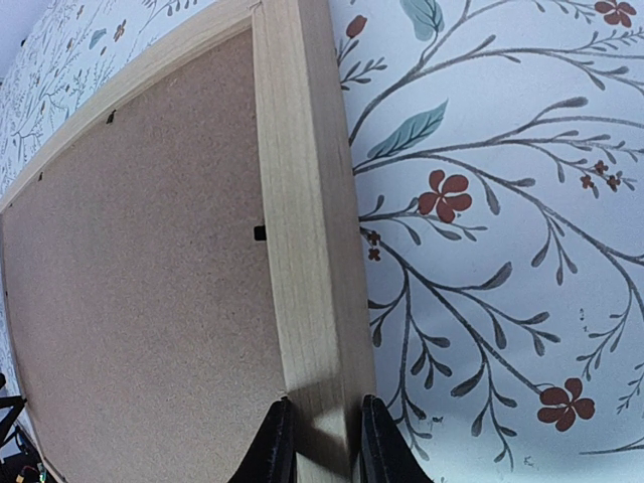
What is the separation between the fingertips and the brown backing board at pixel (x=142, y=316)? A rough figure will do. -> 4 inches away.
